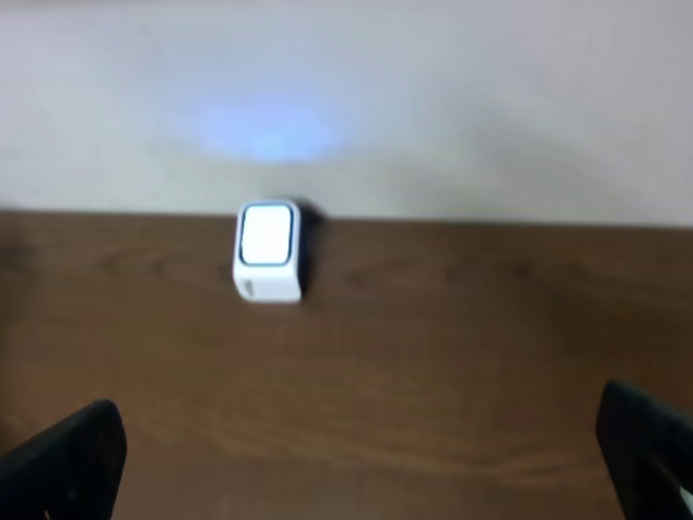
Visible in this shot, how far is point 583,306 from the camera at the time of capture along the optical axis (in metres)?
0.608

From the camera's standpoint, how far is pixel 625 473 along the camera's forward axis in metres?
0.086

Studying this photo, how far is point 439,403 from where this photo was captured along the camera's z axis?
565 millimetres

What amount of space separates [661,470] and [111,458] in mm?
99

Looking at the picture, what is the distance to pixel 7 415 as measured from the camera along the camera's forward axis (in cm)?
62.9

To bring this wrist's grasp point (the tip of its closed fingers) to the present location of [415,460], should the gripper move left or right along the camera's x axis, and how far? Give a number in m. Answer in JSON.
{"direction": "right", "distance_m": 0.078}

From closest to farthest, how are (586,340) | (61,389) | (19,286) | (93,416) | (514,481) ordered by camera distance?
1. (93,416)
2. (514,481)
3. (586,340)
4. (61,389)
5. (19,286)

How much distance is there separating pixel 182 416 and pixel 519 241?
51.7 cm

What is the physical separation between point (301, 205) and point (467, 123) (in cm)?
28.5

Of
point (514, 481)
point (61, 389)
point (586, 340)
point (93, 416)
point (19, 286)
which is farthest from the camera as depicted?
point (19, 286)

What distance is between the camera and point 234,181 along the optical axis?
696 mm

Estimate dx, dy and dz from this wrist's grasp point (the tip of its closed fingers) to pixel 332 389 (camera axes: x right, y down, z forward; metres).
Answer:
(-0.018, 0.128, 0.497)

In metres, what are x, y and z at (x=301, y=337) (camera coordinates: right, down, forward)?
(-0.062, 0.105, 0.637)

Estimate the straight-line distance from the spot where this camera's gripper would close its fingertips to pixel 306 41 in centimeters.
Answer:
47.5

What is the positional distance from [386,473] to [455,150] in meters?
0.394

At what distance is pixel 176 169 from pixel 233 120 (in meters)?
0.151

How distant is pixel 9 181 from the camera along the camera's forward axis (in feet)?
2.519

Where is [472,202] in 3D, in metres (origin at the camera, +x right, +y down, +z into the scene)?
(0.180, -0.081, 0.667)

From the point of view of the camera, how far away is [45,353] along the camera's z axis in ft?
2.212

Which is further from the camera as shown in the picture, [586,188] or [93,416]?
[586,188]

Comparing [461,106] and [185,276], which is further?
[185,276]

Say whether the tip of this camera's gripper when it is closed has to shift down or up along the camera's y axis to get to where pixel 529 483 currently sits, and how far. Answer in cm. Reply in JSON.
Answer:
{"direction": "down", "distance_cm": 20.8}

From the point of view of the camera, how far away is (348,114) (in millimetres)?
562

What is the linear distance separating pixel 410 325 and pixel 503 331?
0.391 ft

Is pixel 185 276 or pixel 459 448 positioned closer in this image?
pixel 459 448

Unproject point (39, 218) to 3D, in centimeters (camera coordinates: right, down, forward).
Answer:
(-54.6, -7.3, 82.9)

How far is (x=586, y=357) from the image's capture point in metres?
0.572
